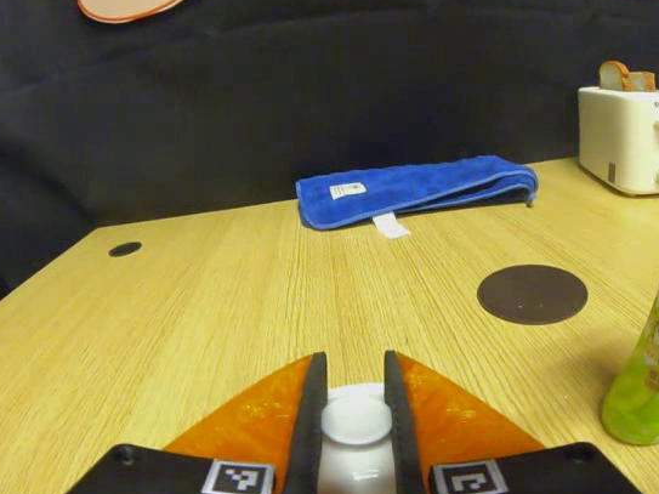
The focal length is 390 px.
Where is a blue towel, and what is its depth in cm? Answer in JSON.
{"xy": [346, 198], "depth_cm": 57.0}
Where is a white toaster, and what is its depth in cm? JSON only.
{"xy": [632, 119], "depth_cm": 39.2}
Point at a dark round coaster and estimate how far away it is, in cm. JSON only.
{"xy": [529, 295], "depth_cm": 29.2}
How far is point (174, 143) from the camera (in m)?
0.594
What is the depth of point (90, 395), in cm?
21.4
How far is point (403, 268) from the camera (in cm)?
38.7
